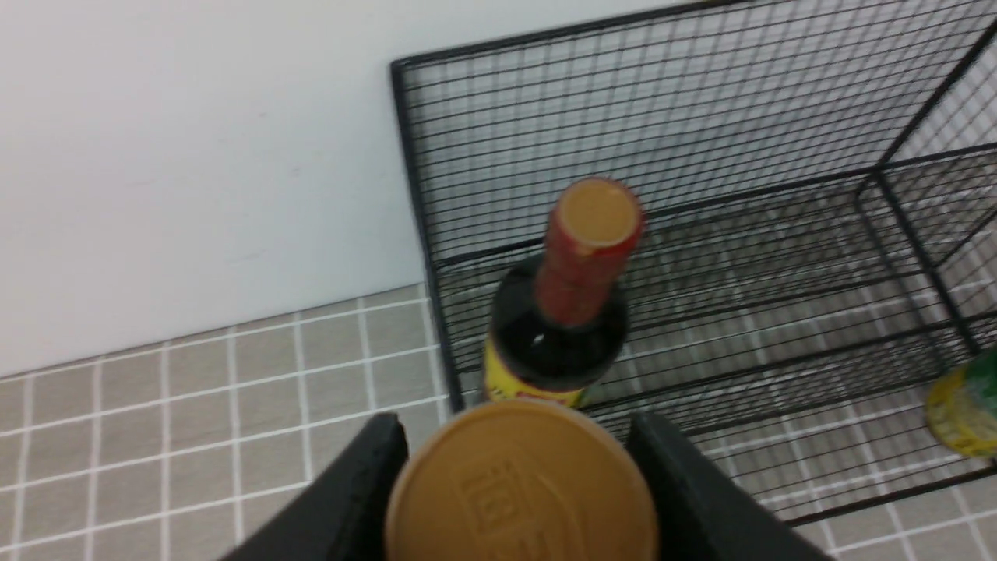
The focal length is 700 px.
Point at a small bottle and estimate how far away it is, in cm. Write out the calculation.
Location: (960, 406)
Edges: (961, 366), (961, 453)
Apparent span = 453 - 366 = 87 px
Actual span: about 5.6 cm
Distance from the camera = focal length * actual span / apparent span = 700 * 5.6 / 87 = 45.1 cm
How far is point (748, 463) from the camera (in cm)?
49.7
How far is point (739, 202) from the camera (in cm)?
58.6
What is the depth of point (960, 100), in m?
0.526
